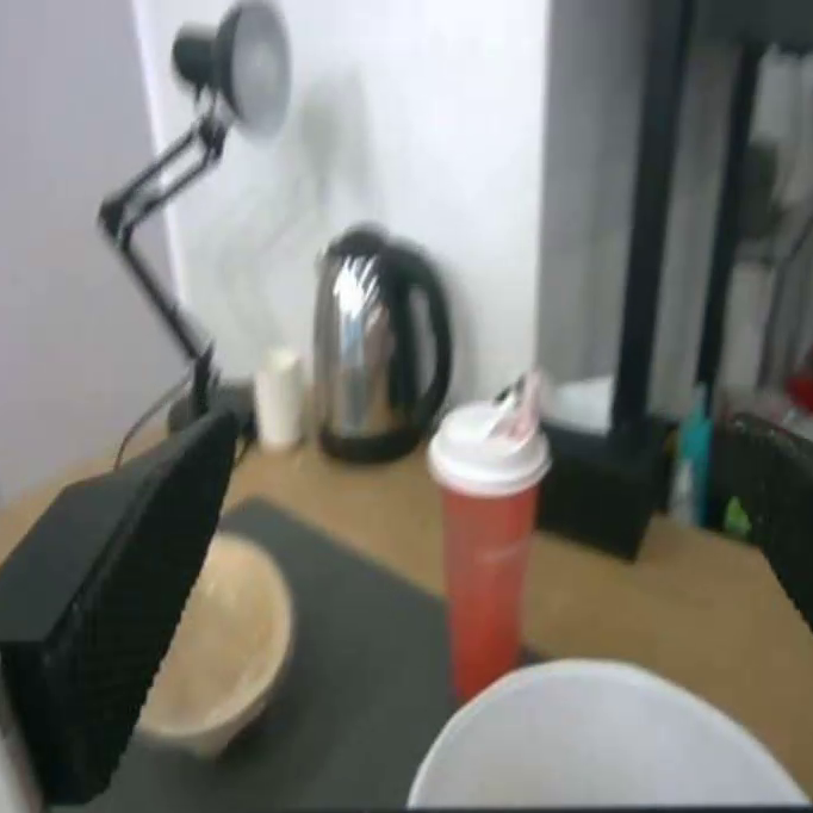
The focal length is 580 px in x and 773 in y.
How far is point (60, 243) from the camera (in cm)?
108.5
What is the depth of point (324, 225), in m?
0.93
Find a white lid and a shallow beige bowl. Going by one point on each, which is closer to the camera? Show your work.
White lid: at (477, 460), depth: about 42.0 cm
Shallow beige bowl: at (227, 657), depth: about 52.0 cm
Depths: 42.0 < 52.0
Closer to the camera: white lid
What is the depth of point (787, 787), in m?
0.33
